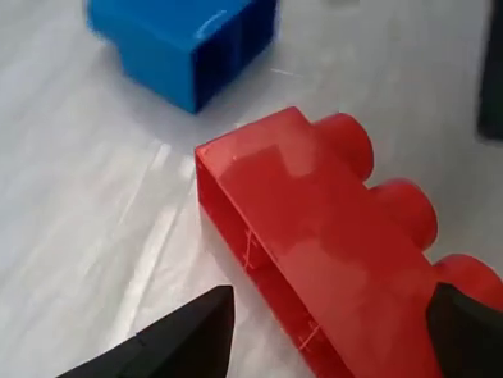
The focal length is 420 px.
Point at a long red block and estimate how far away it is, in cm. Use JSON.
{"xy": [327, 237], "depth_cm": 12.2}
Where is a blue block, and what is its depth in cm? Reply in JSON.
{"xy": [188, 42], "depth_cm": 14.7}
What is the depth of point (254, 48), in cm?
18.3
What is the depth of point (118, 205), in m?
0.15
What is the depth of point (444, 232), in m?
0.16
